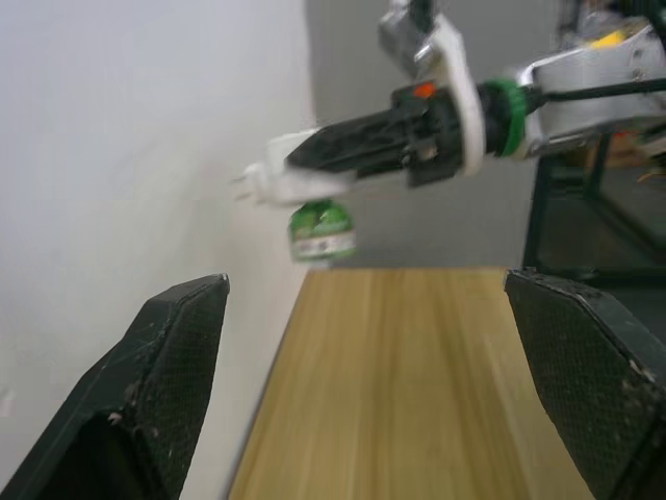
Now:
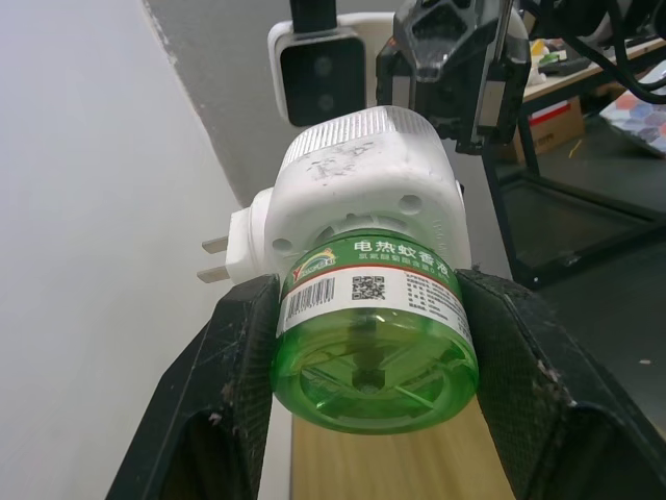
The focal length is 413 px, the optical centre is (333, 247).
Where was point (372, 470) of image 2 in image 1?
[344, 355]
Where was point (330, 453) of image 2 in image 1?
[318, 334]
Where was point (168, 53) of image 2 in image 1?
out of view
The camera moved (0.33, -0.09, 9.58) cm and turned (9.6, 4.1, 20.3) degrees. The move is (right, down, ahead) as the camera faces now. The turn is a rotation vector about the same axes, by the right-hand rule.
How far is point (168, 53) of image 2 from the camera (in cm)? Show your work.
Match in image 1: out of view, so can't triangulate
Depth by eye ≈ 57.2 cm
